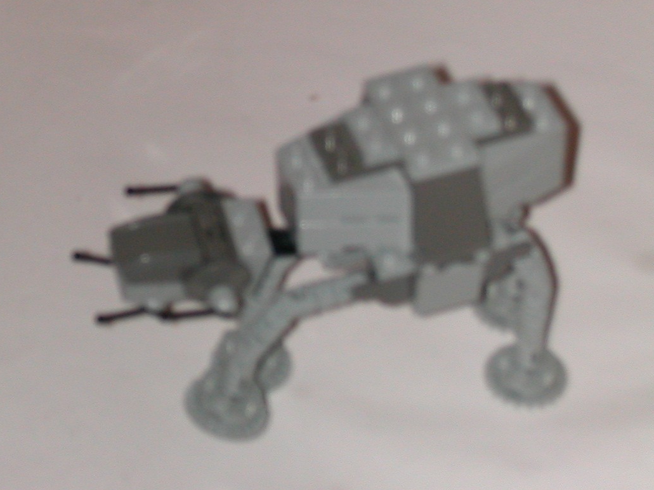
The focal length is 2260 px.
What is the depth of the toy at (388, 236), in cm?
52.6
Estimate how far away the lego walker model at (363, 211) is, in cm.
52.6
